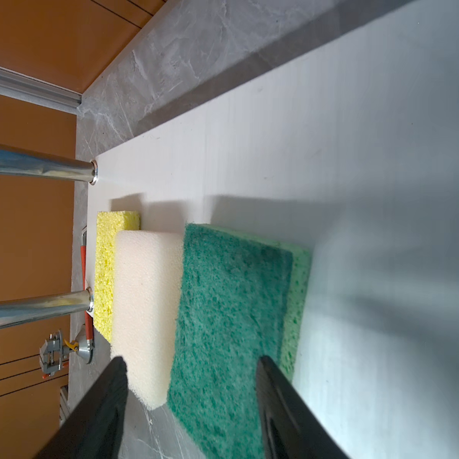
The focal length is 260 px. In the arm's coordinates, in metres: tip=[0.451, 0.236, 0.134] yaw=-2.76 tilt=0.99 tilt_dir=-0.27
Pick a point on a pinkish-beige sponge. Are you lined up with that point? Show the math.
Pinkish-beige sponge: pixel (146, 297)
Where the gripper would land if lowered straight down: (250, 348)
Error right in the picture ≈ -0.091 m
Error up in the picture ≈ 0.007 m
Picture right, in the arm's axes = (cos(yaw), sin(yaw)) = (cos(-2.76), sin(-2.76)) = (-0.928, -0.372)
Picture up, in the arm's axes = (-sin(yaw), cos(yaw)) = (0.372, -0.928)
Move = error right × picture right + error up × picture up = -0.091 × (-0.928, -0.372) + 0.007 × (0.372, -0.928) = (0.087, 0.027) m
Target = tip + move = (0.451, 0.236) + (0.087, 0.027) = (0.538, 0.263) m
Length of the move = √(0.087² + 0.027²) = 0.091 m
Lined up (within 0.02 m)? 0.091 ≥ 0.02, so no
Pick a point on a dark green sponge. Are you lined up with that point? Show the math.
Dark green sponge: pixel (228, 318)
Where the gripper would land if lowered straight down: (250, 348)
Error right in the picture ≈ -0.012 m
Error up in the picture ≈ 0.009 m
Picture right, in the arm's axes = (cos(yaw), sin(yaw)) = (cos(-2.76), sin(-2.76)) = (-0.928, -0.372)
Picture up, in the arm's axes = (-sin(yaw), cos(yaw)) = (0.372, -0.928)
Move = error right × picture right + error up × picture up = -0.012 × (-0.928, -0.372) + 0.009 × (0.372, -0.928) = (0.014, -0.004) m
Target = tip + move = (0.451, 0.236) + (0.014, -0.004) = (0.465, 0.232) m
Length of the move = √(0.014² + (-0.004)²) = 0.015 m
Lined up (within 0.02 m)? 0.015 < 0.02, so yes
